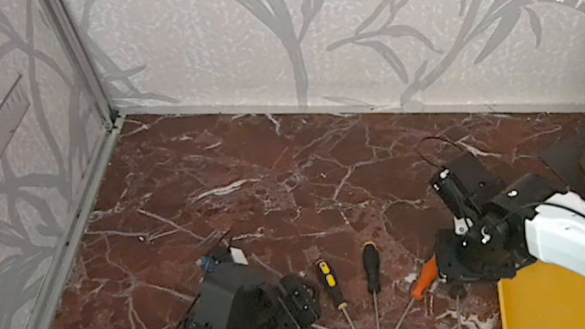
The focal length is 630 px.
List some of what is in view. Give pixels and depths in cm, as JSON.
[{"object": "black yellow handle screwdriver", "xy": [325, 268], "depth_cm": 98.4}]
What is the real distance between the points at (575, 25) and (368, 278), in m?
0.585
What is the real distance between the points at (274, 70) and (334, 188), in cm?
26.8
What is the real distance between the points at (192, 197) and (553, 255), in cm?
69.0
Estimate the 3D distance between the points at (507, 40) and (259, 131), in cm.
49.4
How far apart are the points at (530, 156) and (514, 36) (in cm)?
22.1
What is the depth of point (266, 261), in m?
1.016
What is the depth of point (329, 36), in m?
1.142
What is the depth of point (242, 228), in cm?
106.4
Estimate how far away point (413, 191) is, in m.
1.114
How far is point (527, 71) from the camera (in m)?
1.216
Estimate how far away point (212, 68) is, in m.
1.198
